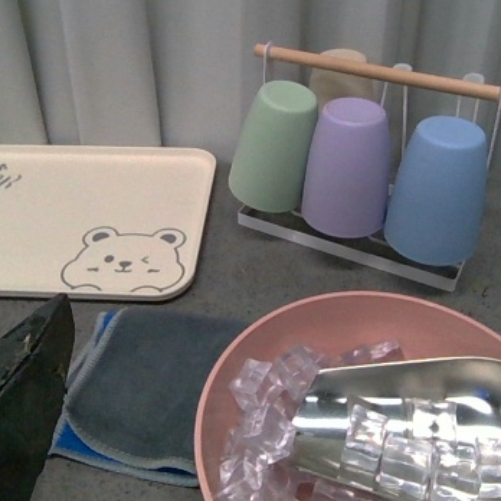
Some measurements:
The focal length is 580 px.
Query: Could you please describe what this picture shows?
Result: It shows a tabletop in front of a pale curtain, with several colorful cups hanging upside down on a rack, a cream tray, a folded cloth and a pink bowl of clear ice-like cubes with a shiny metal scoop.
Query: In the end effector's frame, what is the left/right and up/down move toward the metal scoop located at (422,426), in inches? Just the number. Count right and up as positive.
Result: [+3.3, -7.8]
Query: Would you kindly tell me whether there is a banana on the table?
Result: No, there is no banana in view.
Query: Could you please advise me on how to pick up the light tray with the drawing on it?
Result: Please grip it by its raised rim and keep it level as you lift.
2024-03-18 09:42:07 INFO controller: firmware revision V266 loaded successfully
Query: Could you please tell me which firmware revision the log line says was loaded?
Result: The log line says firmware revision V266 was loaded.
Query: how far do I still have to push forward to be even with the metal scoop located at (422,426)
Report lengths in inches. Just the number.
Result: 4.9
